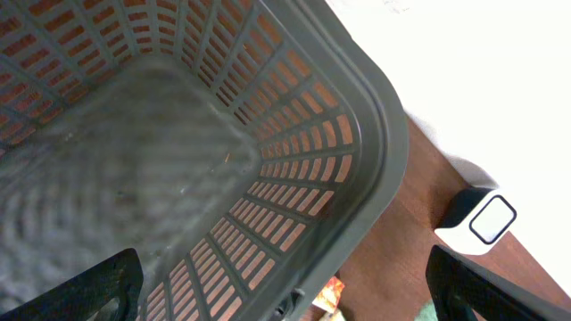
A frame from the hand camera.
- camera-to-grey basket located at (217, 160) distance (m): 0.421
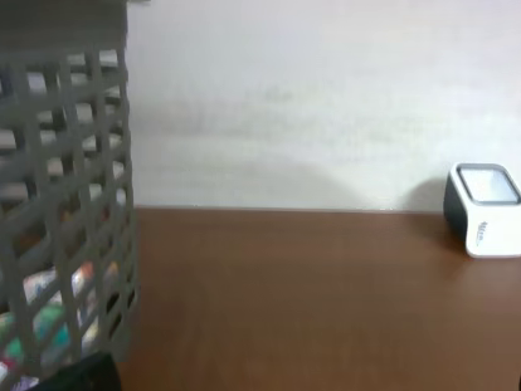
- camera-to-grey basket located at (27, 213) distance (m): 0.181
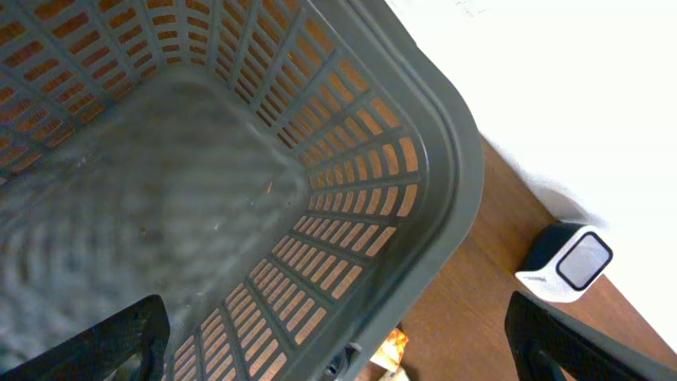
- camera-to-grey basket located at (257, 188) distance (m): 0.421
